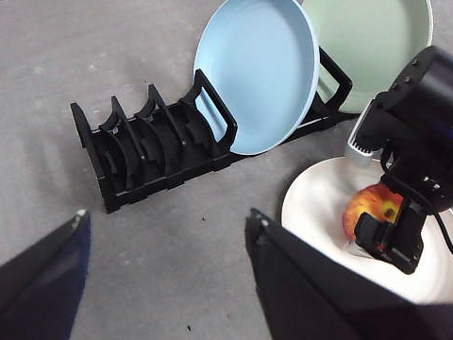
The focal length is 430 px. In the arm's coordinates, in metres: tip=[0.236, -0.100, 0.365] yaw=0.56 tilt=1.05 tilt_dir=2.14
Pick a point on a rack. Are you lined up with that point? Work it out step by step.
Rack: at (153, 143)
Spot straight below the gripper: below the image
Offset right in the image ≈ -0.027 m
Offset up in the image ≈ 0.299 m
Image right, in the arm's axes = (cos(yaw), sin(yaw)) = (cos(0.56), sin(0.56)) = (0.847, 0.531)
Image up, in the arm's axes = (-sin(yaw), cos(yaw)) = (-0.531, 0.847)
Move = offset right · image right + offset up · image up = -0.027 · (0.847, 0.531) + 0.299 · (-0.531, 0.847) = (-0.182, 0.239) m
Goal = tip + move = (0.236, -0.100) + (-0.182, 0.239) = (0.054, 0.139) m
Length of the move = √((-0.182)² + 0.239²) = 0.300 m
Lined up (within 0.02 m)? 0.300 ≥ 0.02, so no
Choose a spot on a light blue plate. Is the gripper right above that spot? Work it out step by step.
Light blue plate: at (257, 72)
Spot straight below the gripper: below the image
Offset right in the image ≈ 0.104 m
Offset up in the image ≈ 0.349 m
Image right, in the arm's axes = (cos(yaw), sin(yaw)) = (cos(0.56), sin(0.56)) = (0.847, 0.531)
Image up, in the arm's axes = (-sin(yaw), cos(yaw)) = (-0.531, 0.847)
Move = offset right · image right + offset up · image up = 0.104 · (0.847, 0.531) + 0.349 · (-0.531, 0.847) = (-0.097, 0.351) m
Goal = tip + move = (0.236, -0.100) + (-0.097, 0.351) = (0.139, 0.251) m
Length of the move = √((-0.097)² + 0.351²) = 0.364 m
Lined up (within 0.02 m)? 0.364 ≥ 0.02, so no
